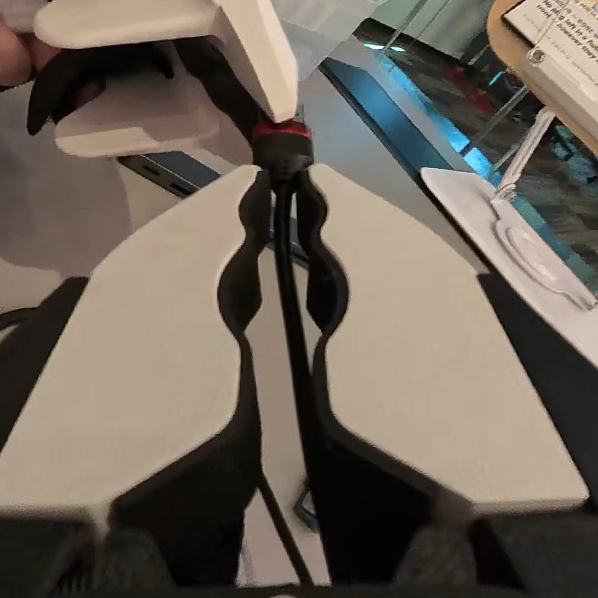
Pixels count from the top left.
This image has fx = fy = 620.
The image puts the point at x=189, y=395 at a depth of 8 centimetres.
The vector from the point at x=189, y=395 to the point at x=144, y=30 has a length of 11 centimetres.
The point at x=144, y=30 lies at roughly 15 centimetres from the camera.
The distance from the camera to the point at x=468, y=399 is 8 centimetres.
In the comparison between the point at x=256, y=82 and the point at x=44, y=89, the closer to the camera is the point at x=256, y=82.
In camera coordinates, the point at x=420, y=473 has a depth of 7 centimetres.
Looking through the camera, the point at x=438, y=476 is about 7 centimetres away.
